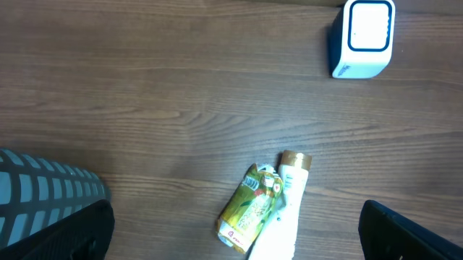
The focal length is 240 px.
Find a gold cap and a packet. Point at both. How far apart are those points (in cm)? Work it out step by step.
Gold cap: pixel (294, 159), depth ≈ 37.7 cm
Packet: pixel (248, 209), depth ≈ 36.3 cm
Offset across the image ≈ 10.7 cm
Depth offset = 37.7 - 36.3 = 1.4 cm
Straight-line distance = sqrt(offset across the image^2 + depth offset^2) = sqrt(10.7^2 + 1.4^2) = 10.8 cm
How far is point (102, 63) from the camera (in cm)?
46.0
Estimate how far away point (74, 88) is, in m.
0.45
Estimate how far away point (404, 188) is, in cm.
41.6
